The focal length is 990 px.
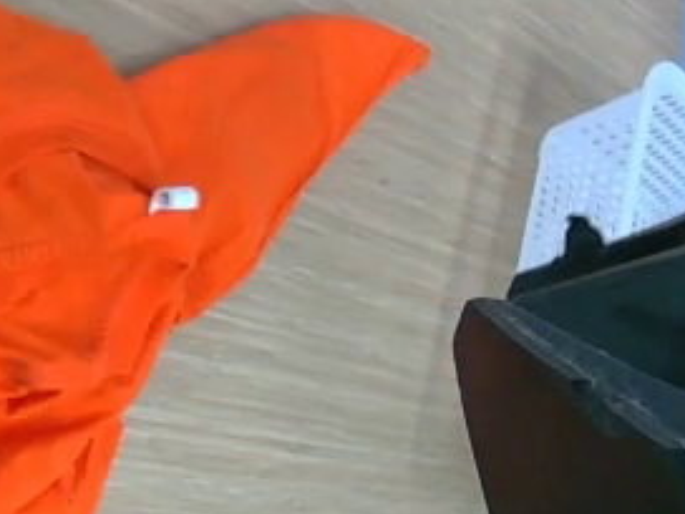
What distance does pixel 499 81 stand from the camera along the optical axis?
76.8cm

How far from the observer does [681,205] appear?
92.4cm

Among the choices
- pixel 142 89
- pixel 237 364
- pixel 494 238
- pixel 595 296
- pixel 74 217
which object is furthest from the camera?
pixel 494 238

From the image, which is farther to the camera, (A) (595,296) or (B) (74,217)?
(B) (74,217)

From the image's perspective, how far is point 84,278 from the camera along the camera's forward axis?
1.464 feet

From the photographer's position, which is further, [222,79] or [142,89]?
[222,79]

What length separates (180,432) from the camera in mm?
550

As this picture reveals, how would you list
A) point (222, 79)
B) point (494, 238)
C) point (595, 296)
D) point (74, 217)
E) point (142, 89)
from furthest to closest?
point (494, 238) → point (222, 79) → point (142, 89) → point (74, 217) → point (595, 296)

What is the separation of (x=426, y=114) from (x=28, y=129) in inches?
13.81

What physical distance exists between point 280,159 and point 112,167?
0.446 ft

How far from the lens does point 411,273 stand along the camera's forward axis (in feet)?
2.280

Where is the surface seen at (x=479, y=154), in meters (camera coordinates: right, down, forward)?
(0.099, -0.076, 0.750)

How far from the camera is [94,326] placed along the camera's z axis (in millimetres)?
455

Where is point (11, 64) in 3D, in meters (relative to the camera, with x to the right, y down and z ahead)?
(-0.148, -0.087, 0.425)

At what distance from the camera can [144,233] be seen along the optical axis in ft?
1.524

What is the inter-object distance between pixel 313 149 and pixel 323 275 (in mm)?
87

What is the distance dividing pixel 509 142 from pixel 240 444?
335 mm

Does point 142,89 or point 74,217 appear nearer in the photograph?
point 74,217

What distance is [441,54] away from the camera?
0.716m

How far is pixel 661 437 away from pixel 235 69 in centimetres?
47.0

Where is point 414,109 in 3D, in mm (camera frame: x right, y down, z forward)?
(48, -102, 695)

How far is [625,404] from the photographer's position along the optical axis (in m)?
0.109

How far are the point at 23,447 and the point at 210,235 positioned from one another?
0.488 feet
